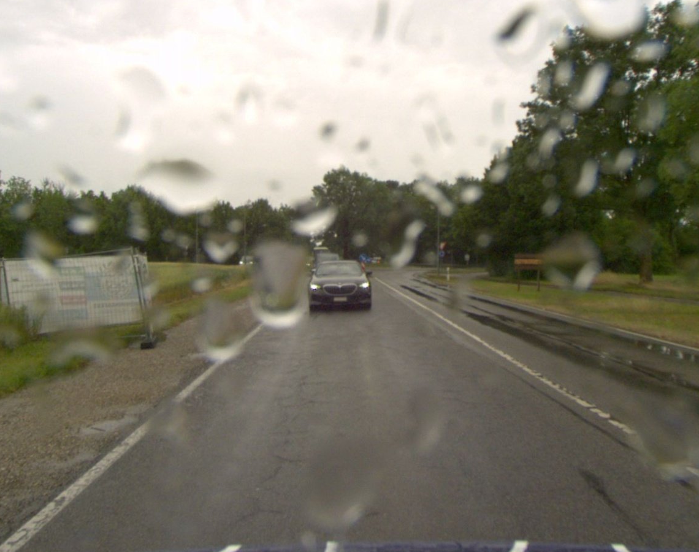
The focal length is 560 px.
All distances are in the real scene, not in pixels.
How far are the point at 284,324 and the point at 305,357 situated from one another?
4727 mm

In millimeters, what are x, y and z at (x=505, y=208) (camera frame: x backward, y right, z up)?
(-40915, 11321, 4963)

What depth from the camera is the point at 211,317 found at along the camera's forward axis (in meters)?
17.8

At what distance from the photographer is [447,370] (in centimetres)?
816

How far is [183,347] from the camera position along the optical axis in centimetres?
1192

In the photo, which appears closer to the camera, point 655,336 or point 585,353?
point 585,353

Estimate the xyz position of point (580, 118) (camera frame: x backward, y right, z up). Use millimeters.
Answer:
(-30049, 12357, 8433)

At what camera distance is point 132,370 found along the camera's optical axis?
9.36m

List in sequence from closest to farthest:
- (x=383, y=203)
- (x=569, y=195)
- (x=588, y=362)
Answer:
(x=588, y=362), (x=569, y=195), (x=383, y=203)

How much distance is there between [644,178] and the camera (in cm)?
2845

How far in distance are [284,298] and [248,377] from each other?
1570 cm

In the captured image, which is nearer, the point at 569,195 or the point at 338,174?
the point at 569,195

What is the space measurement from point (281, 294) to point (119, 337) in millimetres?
12935

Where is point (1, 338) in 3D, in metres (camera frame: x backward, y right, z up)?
(-11.12, -7.04, -1.25)

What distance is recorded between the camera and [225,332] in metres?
13.7

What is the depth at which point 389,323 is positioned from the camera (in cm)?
1399

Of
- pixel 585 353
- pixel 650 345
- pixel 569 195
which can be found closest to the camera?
pixel 585 353

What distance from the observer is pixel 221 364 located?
902 centimetres

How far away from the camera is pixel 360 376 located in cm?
784

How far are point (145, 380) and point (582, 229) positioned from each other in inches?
1346

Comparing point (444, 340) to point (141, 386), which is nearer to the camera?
point (141, 386)

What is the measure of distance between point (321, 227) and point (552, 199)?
1447 inches

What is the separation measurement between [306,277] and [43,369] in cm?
3079
